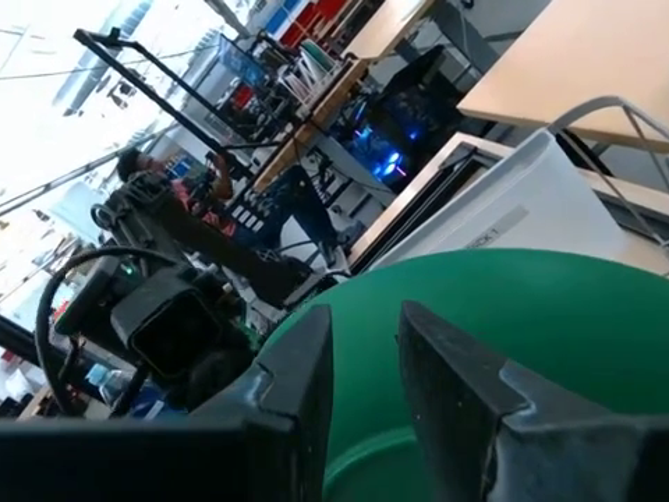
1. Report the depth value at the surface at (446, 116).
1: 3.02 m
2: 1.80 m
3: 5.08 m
1
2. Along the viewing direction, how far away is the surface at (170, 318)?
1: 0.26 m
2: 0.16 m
1
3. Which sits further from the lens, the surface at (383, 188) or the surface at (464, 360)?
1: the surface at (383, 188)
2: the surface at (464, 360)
1
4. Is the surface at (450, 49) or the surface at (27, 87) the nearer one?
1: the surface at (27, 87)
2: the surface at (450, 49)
2
